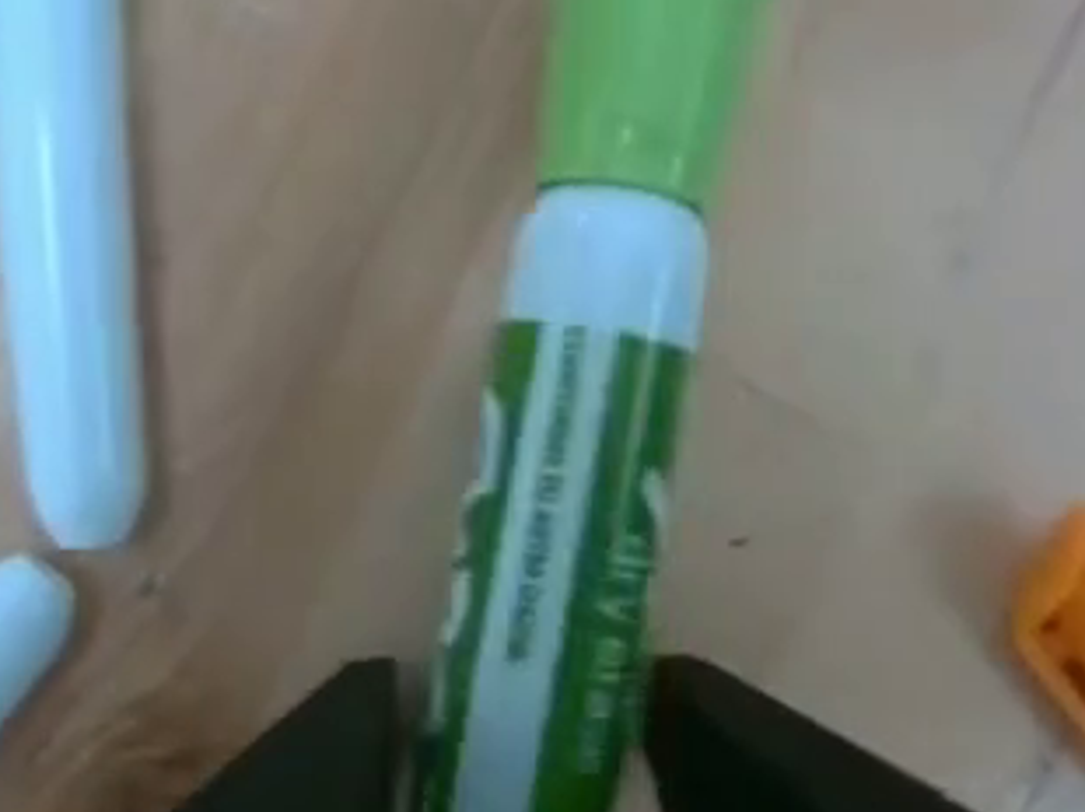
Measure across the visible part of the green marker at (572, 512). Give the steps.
Actual span ≈ 1.4 cm
Edge pixels: (471, 494), (660, 529)
Apparent span = sqrt((660 - 471)^2 + (529 - 494)^2) = 192 px
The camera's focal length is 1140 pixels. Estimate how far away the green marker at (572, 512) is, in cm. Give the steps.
Distance = focal length * actual span / apparent span = 1140 * 1.4 / 192 = 8.3 cm
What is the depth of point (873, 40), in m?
0.100
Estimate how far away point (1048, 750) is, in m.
0.107
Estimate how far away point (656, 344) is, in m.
0.083
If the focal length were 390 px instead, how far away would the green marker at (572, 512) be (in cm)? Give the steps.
Distance = focal length * actual span / apparent span = 390 * 1.4 / 192 = 2.8 cm
